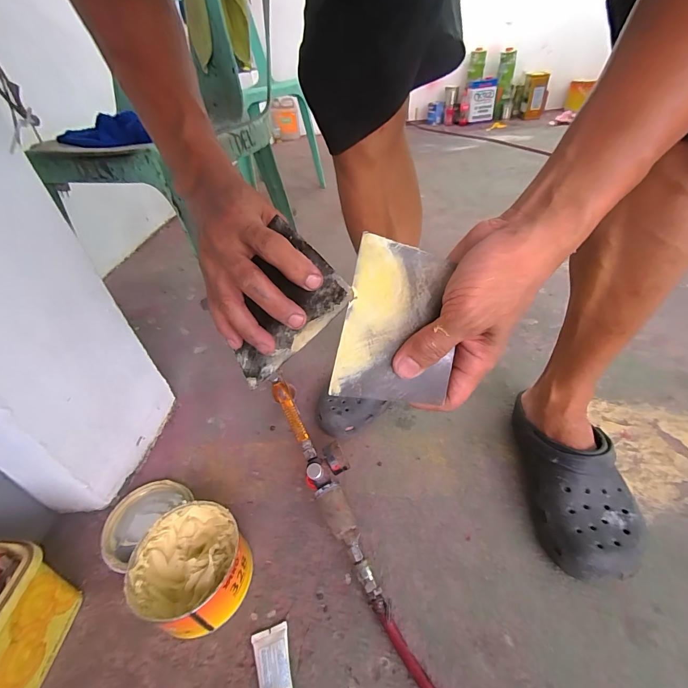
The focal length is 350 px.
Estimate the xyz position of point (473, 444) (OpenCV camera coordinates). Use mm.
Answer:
(204, 159, 559)

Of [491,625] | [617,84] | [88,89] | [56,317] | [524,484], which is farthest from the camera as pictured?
[88,89]

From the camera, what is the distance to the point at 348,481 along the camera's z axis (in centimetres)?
52.7

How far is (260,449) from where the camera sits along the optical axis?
58.5 centimetres

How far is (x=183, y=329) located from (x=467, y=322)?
793 millimetres

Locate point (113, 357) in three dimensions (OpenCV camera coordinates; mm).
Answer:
(-340, 20, 520)

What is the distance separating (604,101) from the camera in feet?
0.69

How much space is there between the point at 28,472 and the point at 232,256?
43.7 centimetres

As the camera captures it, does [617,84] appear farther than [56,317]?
No

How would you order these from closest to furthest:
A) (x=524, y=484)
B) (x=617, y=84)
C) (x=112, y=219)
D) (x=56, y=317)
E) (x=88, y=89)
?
(x=617, y=84) < (x=56, y=317) < (x=524, y=484) < (x=88, y=89) < (x=112, y=219)

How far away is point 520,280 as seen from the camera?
8.55 inches

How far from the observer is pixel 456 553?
1.449 feet

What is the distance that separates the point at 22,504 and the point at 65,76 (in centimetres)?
107.9

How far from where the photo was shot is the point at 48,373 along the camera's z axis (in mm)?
421

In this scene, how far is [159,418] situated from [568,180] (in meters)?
0.66

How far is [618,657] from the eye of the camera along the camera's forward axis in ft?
1.18

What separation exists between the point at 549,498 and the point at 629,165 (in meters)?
0.39

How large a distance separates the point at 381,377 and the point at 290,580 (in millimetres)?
330

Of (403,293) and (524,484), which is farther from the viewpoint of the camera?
(524,484)

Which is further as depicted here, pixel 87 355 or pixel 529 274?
pixel 87 355

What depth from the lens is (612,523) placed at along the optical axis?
1.364ft

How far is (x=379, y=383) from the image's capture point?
10.62 inches

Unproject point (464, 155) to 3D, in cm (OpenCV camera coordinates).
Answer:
(58.3, -91.7, 172.3)
